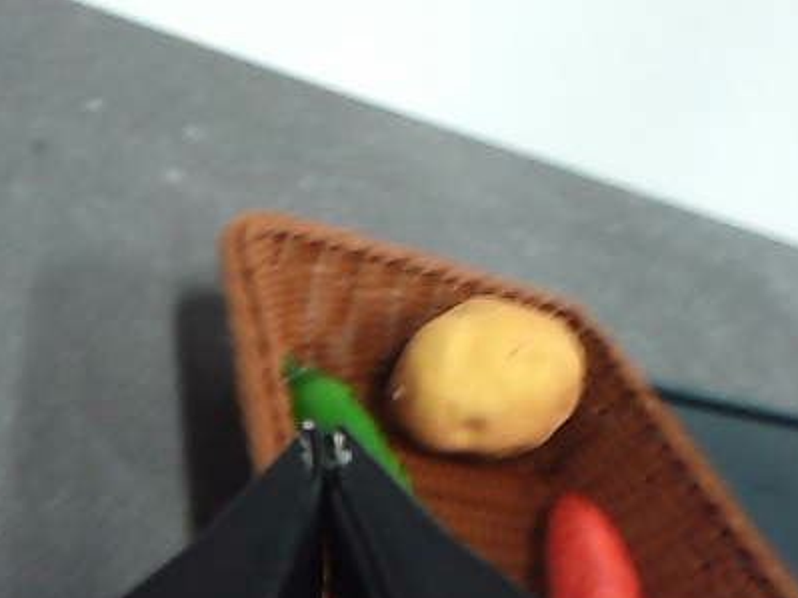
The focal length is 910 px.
A lid slides in horizontally and hides the green pepper located at [325, 401] only after hiding the potato. From which side of the image does it enter: right or left?
[A] left
[B] right

[B]

From the camera's view, is it untrue that the green pepper located at [325, 401] is not to the right of the potato?
[A] yes
[B] no

[B]

After exchanging the two side halves of this picture, would the right half contain the carrot?
[A] yes
[B] no

[B]

